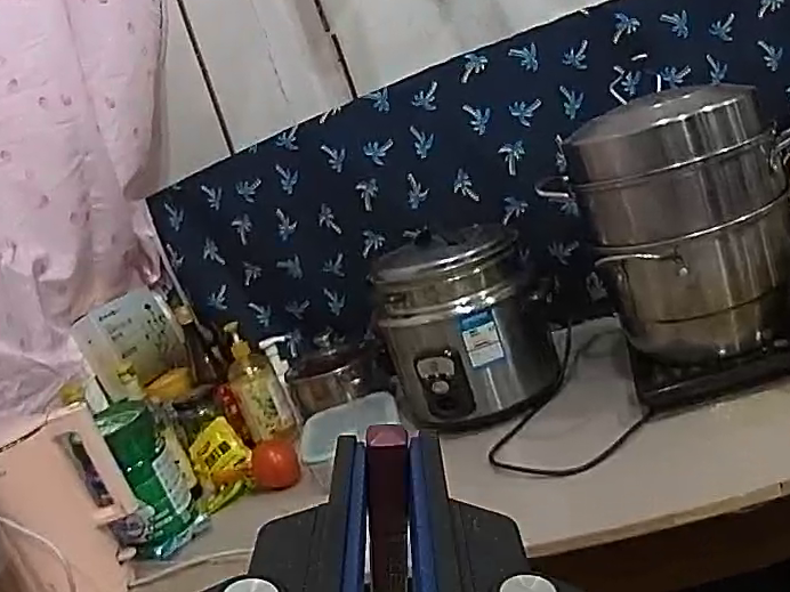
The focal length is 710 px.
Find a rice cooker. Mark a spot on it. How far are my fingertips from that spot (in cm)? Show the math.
Where the fingertips would meet: at (395, 479), depth ≈ 12.9 cm
Rice cooker: at (464, 333), depth ≈ 97.4 cm
Ahead = object depth - fingertip depth = 97.4 - 12.9 = 84.5 cm
Right of the fingertips ≈ 10.2 cm
Down from the fingertips ≈ 3.1 cm
Total distance = √(ahead² + right² + down²) = √(84.5² + 10.2² + 3.1²) = 85.2 cm
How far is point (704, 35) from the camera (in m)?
1.044
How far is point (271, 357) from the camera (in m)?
1.313
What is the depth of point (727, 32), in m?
1.035
